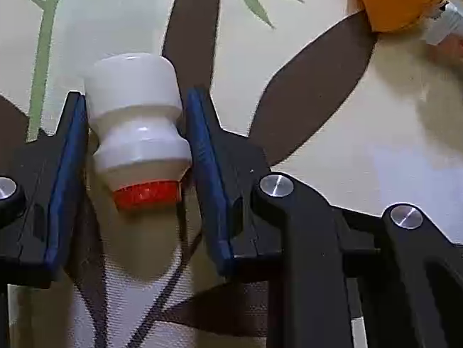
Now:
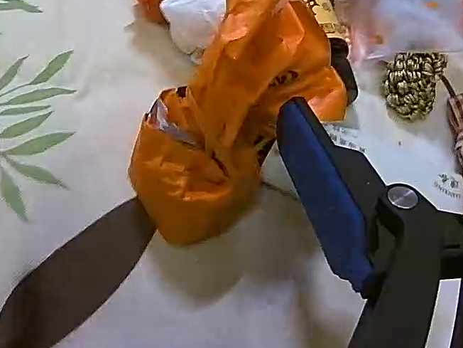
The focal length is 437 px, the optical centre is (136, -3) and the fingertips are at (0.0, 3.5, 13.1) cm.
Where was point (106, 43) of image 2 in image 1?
out of view
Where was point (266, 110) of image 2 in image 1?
out of view
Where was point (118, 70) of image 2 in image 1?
out of view
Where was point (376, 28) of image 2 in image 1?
out of view
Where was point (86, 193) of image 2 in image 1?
[316, 7]
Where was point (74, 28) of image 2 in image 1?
out of view
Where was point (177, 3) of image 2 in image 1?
out of view
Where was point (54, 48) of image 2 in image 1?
out of view
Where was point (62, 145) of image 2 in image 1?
out of view
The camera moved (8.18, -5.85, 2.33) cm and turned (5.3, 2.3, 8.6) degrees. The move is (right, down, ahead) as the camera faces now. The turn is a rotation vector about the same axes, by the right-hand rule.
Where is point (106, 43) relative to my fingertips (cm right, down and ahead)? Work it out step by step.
Same point in image 1: out of view, so can't triangulate
Estimated depth ≈ 18.5 cm
Right of the camera = (x - centre x) * depth / focal length = (106 - 136) * 18.5 / 437 = -1.3 cm
Down from the camera = (y - centre y) * depth / focal length = (43 - (-3)) * 18.5 / 437 = 1.9 cm
From the fingertips = (right, down, depth) - fingertips = (-1.3, 1.9, 18.5) - (0.0, 3.5, 13.1) = (-1.3, -1.6, 5.4) cm
Between the fingers? no
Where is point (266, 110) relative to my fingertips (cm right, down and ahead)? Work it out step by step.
Same point in image 1: out of view, so can't triangulate
Estimated depth ≈ 11.9 cm
Right of the camera ≈ 3.8 cm
Down from the camera ≈ 3.2 cm
From the fingertips = (right, down, depth) - fingertips = (3.8, 3.2, 11.9) - (0.0, 3.5, 13.1) = (3.8, -0.3, -1.2) cm
Between the fingers? maybe
